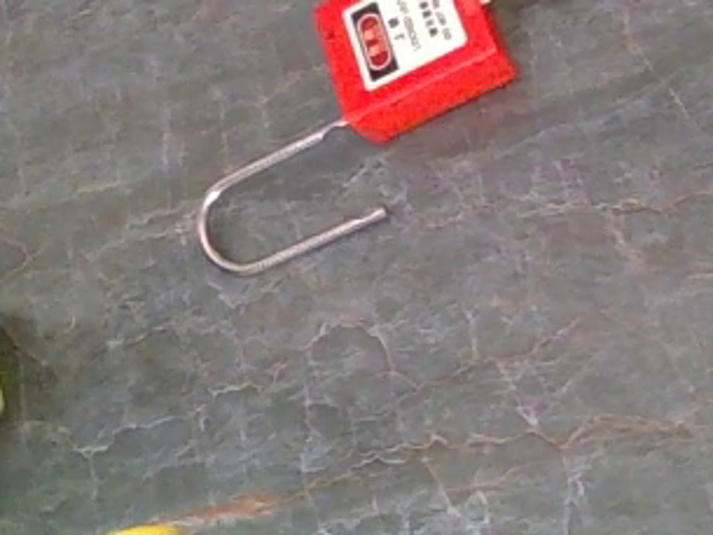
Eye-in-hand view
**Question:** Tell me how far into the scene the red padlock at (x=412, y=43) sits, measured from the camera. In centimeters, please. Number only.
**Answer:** 23.8

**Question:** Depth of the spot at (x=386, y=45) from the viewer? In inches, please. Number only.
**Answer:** 9.5

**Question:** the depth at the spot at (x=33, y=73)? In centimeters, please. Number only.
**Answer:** 32.5

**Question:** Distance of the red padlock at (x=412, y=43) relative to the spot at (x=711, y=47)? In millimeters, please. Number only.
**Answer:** 77

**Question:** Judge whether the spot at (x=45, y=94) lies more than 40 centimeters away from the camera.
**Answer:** no

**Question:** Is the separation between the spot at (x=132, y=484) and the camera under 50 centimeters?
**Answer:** yes

